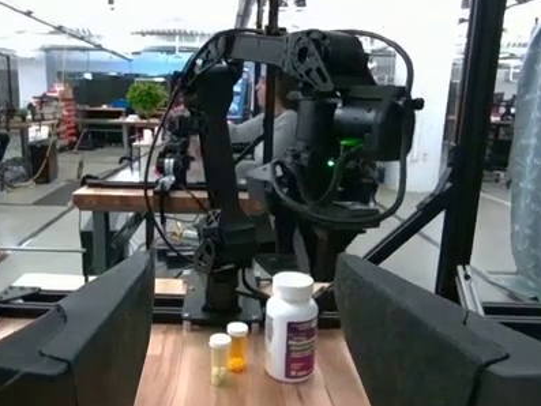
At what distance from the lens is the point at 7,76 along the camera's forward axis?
4632mm

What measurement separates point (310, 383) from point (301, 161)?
0.928 feet

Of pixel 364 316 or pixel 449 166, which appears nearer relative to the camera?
pixel 364 316

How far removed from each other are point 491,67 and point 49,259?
2.951 metres

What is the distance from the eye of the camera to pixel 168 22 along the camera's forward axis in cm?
487.1

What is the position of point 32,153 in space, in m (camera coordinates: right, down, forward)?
(-2.755, -0.577, 4.771)

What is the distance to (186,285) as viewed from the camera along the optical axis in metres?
0.785

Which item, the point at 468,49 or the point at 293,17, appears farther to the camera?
the point at 293,17

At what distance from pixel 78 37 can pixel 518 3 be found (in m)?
4.325

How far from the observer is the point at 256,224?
0.698 m

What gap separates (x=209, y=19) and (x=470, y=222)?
4.898 metres

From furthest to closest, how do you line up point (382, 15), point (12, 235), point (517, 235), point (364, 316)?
1. point (382, 15)
2. point (12, 235)
3. point (517, 235)
4. point (364, 316)

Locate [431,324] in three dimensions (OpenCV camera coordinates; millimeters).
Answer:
(25, 19, 74)

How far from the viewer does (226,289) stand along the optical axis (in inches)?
27.00

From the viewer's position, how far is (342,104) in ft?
1.625

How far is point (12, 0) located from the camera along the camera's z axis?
4465mm

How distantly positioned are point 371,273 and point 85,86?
542.3 cm

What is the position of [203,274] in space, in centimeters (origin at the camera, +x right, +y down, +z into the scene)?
(-11.0, 11.5, 70.8)

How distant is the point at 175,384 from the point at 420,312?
528 millimetres

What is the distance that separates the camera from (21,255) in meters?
2.899

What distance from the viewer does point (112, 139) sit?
5139 mm

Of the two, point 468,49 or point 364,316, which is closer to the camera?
point 364,316

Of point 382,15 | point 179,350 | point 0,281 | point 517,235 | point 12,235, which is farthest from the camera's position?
point 382,15
